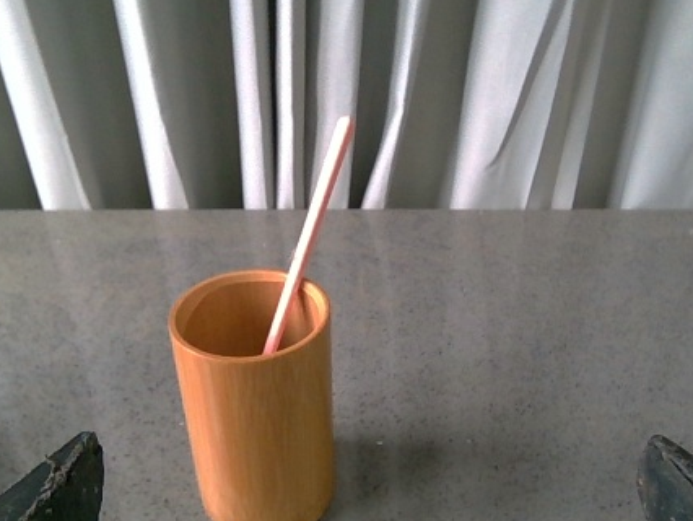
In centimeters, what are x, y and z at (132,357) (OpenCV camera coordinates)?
(-16.6, 7.5, 49.1)

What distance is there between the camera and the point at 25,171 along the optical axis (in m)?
0.733

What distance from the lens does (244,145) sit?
2.259 ft

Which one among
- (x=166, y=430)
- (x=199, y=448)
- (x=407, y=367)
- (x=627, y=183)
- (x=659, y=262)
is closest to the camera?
(x=199, y=448)

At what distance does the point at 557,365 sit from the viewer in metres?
0.489

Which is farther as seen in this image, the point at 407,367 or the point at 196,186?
the point at 196,186

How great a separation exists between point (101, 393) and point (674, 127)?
1.945 feet

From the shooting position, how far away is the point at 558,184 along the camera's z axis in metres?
0.708

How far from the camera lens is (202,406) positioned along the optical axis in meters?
0.308

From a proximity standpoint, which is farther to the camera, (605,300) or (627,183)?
(627,183)

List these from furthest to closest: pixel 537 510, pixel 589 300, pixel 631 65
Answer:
pixel 631 65 → pixel 589 300 → pixel 537 510

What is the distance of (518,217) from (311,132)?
236 millimetres

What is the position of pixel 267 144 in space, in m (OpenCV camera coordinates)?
(-0.083, -0.121, 0.686)

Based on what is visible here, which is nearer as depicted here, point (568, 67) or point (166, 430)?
point (166, 430)

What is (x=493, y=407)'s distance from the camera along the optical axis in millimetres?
448

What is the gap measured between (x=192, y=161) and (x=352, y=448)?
0.406 meters

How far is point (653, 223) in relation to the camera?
694mm

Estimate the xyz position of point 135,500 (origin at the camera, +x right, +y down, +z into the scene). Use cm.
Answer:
(-12.6, 14.4, 37.2)

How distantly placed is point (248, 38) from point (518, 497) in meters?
0.469

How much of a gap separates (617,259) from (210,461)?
45.8cm

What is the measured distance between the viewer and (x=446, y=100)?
67.9cm

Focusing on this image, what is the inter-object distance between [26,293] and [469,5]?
489 mm

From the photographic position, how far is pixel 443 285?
1.920 ft
